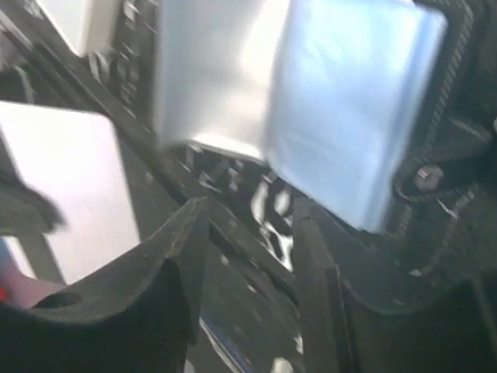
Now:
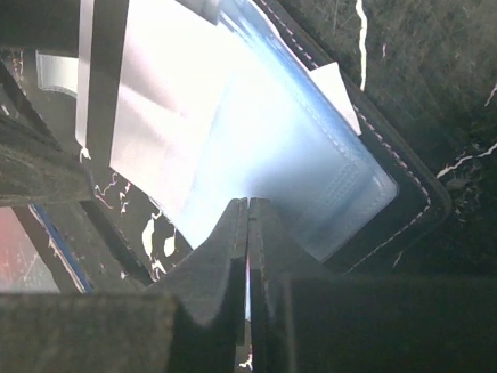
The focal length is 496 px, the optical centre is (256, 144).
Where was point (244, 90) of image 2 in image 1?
[370, 22]
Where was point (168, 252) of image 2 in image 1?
[280, 209]
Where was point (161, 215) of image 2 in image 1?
[272, 172]
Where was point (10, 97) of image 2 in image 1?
[116, 126]
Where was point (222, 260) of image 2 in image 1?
on the gripper
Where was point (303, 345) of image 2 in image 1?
on the gripper
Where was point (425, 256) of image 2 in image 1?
out of view
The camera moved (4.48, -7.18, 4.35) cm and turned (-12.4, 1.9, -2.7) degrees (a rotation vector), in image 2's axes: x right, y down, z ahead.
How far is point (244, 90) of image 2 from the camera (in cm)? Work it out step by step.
Same point in image 1: (370, 22)
Lens distortion: small
With the camera's turn undone = (370, 22) rotated by (12.4, -1.9, 2.7) degrees = (370, -93)
Parallax in y = -93 - 90 = -183 px
Pixels from centre = -93 - 144 = -237 px
Depth = (focal length * move down - pixels from centre * move ahead) / parallax = (496 * (-7.18) - (-237) * 4.35) / (-183) = (-3561.28 - (-1030.95)) / (-183) = -2530.33 / (-183) = 13.8 cm
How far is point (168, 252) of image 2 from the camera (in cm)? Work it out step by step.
Same point in image 1: (280, 209)
Lens distortion: small
With the camera's turn undone = (280, 209) rotated by (12.4, -1.9, 2.7) degrees = (263, 102)
Parallax in y = 102 - 252 = -150 px
Pixels from centre = 102 - 144 = -42 px
Depth = (focal length * move down - pixels from centre * move ahead) / parallax = (496 * (-7.18) - (-42) * 4.35) / (-150) = (-3561.28 - (-182.7)) / (-150) = -3378.58 / (-150) = 22.5 cm
